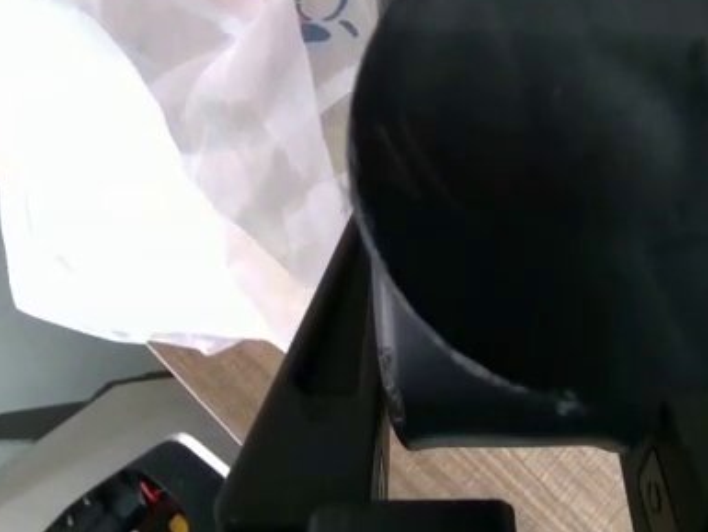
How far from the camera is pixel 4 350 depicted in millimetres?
957

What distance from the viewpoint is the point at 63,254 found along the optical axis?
165mm

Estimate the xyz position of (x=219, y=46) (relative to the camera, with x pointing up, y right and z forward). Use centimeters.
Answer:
(7.3, -4.4, 20.5)

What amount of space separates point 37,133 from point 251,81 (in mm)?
84

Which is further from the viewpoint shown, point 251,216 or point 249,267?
point 251,216

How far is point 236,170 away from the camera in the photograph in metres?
0.208

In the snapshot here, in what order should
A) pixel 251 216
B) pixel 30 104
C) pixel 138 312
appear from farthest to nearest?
1. pixel 251 216
2. pixel 138 312
3. pixel 30 104

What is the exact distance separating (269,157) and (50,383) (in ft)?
2.787

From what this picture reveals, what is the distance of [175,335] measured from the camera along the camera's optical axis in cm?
18.9

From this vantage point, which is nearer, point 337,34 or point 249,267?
point 249,267

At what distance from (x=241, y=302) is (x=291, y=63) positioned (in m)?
0.097

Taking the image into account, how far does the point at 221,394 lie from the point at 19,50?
0.370 feet

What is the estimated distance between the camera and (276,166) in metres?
0.210

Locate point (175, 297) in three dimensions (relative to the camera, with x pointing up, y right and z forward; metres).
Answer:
(-0.008, -0.045, 0.165)

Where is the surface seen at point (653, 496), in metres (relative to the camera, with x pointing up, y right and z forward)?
(-0.033, 0.042, 0.081)

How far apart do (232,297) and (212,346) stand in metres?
0.048

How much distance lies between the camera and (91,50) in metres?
0.127

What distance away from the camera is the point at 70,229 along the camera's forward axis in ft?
0.517

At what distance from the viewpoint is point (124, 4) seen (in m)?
0.196

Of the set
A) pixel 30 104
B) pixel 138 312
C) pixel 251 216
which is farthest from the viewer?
pixel 251 216

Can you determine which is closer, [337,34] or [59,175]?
[59,175]

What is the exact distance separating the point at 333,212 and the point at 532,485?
0.112m

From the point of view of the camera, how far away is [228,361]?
0.201 m
